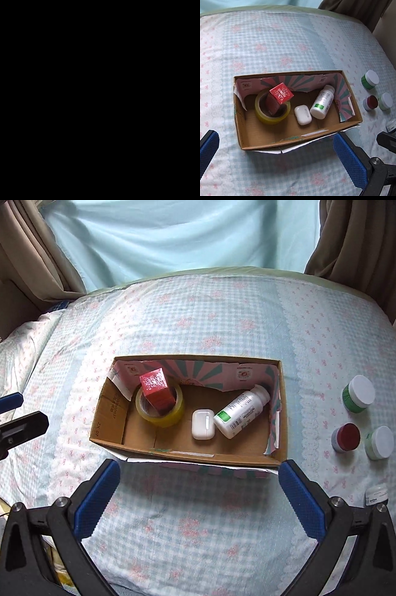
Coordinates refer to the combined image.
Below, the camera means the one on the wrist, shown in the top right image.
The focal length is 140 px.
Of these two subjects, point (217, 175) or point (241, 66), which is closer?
point (217, 175)

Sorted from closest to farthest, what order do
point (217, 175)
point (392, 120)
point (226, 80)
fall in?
point (217, 175) → point (226, 80) → point (392, 120)

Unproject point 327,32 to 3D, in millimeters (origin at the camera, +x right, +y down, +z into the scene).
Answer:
(160, -324, 616)

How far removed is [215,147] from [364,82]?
22.32 inches

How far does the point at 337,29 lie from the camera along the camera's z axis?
65.2 cm

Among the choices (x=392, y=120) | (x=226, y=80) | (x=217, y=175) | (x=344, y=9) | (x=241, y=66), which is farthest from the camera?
(x=344, y=9)

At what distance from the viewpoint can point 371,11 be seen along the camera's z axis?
787 mm

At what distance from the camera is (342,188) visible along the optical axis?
33.7cm

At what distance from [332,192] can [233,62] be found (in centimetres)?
53.3

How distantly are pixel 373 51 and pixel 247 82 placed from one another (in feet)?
2.340

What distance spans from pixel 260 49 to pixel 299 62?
0.154m

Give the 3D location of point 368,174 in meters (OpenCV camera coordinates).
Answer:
(0.045, 0.047, 0.066)

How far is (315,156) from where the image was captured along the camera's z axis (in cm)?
36.7

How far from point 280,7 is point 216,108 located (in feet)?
2.022

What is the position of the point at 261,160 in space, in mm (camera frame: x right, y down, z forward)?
(-92, 166, 321)

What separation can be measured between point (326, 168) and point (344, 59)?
0.446m

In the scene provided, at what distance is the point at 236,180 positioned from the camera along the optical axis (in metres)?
0.279

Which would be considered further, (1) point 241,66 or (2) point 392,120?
(2) point 392,120

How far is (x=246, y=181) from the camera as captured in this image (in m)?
0.285

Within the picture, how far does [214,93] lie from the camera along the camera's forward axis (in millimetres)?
355

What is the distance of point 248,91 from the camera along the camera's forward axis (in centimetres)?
35.9

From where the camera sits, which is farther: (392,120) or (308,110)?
(392,120)

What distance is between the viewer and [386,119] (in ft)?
1.656
